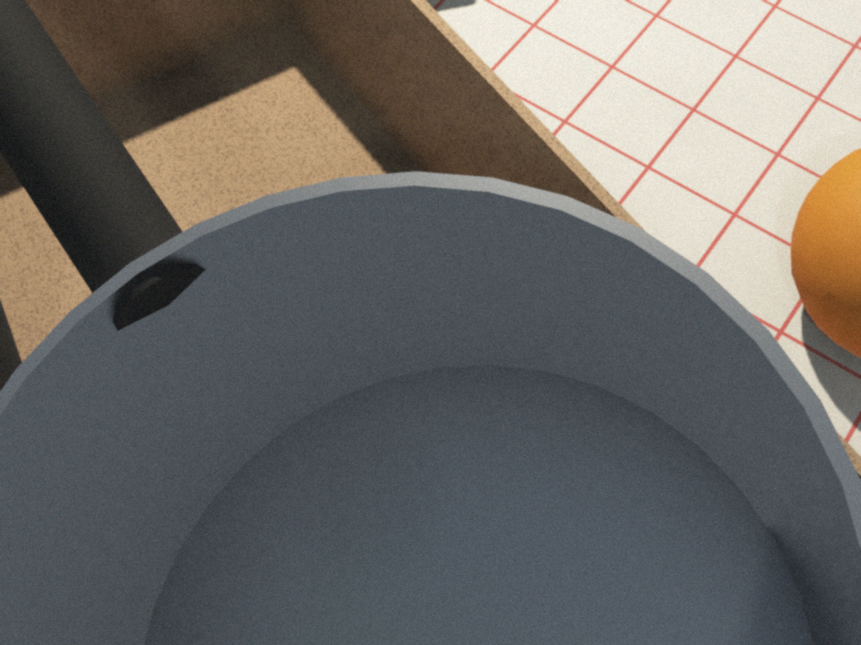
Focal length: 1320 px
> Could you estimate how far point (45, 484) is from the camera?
27 cm
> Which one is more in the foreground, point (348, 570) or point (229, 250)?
Point (229, 250)
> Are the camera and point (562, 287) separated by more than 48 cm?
No
